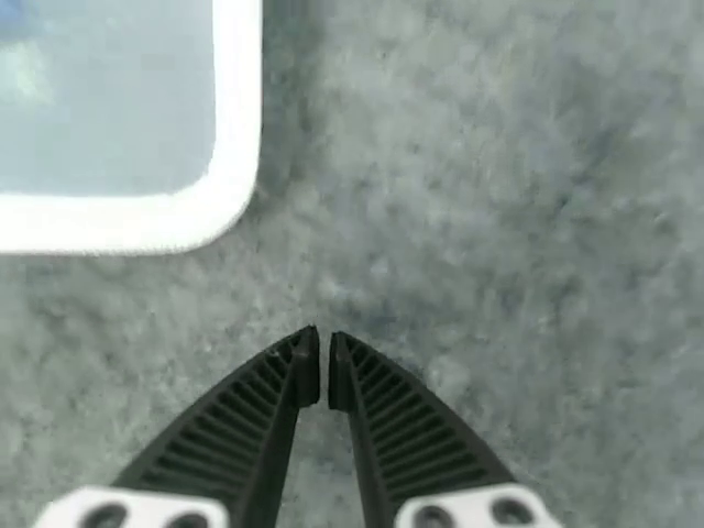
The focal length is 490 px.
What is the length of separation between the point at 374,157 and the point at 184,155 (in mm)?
62

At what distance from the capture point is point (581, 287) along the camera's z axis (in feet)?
0.555

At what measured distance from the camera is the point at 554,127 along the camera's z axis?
17.5 centimetres

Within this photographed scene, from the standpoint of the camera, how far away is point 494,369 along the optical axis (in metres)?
0.164

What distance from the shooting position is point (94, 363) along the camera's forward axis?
0.501 feet

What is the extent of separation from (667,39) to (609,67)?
1.06 inches

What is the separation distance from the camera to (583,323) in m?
0.168

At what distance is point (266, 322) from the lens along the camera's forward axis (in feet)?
0.521

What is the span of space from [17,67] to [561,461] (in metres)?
0.215

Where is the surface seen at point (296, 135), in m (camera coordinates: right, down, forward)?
(-0.022, -0.043, 0.167)

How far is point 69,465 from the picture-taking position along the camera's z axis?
0.148 metres

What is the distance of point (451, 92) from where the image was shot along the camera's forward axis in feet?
0.567

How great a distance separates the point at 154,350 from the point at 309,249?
0.057m

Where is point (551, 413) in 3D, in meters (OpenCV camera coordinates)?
(0.062, 0.049, 0.164)

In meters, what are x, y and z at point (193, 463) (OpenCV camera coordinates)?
(-0.030, 0.036, 0.089)

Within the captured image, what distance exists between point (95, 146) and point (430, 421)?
131mm

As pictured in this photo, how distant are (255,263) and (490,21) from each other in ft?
0.389

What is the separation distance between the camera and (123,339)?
0.506ft
